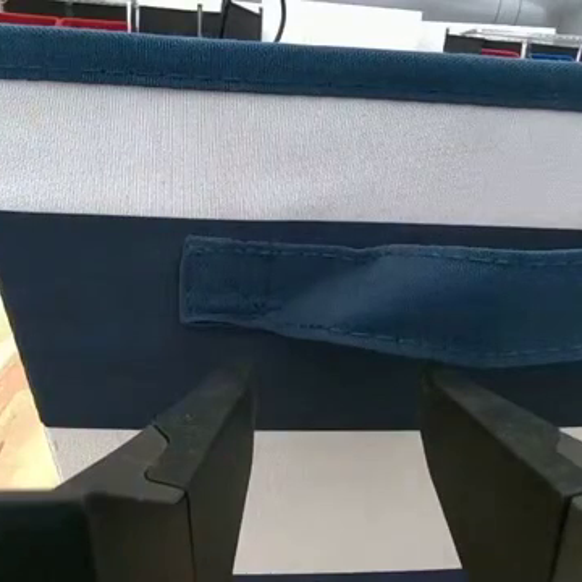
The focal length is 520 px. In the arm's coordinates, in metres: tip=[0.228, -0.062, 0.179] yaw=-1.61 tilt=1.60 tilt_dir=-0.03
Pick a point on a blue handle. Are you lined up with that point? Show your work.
Blue handle: at (479, 307)
Going straight down, the gripper lands at: (339, 381)
Gap right in the image ~ 0.029 m
Gap up in the image ~ 0.006 m
Image right, in the arm's axes = (cos(yaw), sin(yaw)) = (cos(-1.61), sin(-1.61)) = (-0.039, -0.999)
Image up, in the arm's axes = (-sin(yaw), cos(yaw)) = (0.999, -0.039)
Move = gap right * image right + gap up * image up = 0.029 * (-0.039, -0.999) + 0.006 * (0.999, -0.039) = (0.005, -0.029) m
Target = tip + move = (0.228, -0.062) + (0.005, -0.029) = (0.233, -0.091) m
Length of the move = sqrt(0.005**2 + (-0.029)**2) = 0.029 m
Lined up (within 0.02 m)? 0.029 >= 0.02, so no
